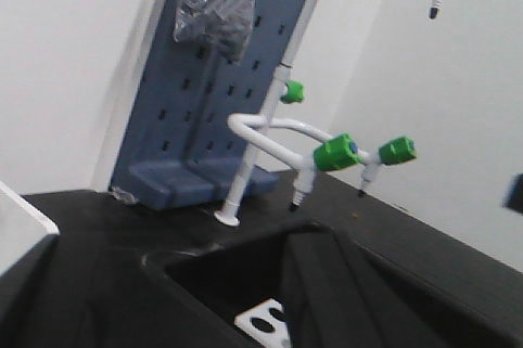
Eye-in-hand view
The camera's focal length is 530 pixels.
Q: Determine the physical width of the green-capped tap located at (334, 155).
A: Approx. 3.8 cm.
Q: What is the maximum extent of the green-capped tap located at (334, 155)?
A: Approx. 5.5 cm.
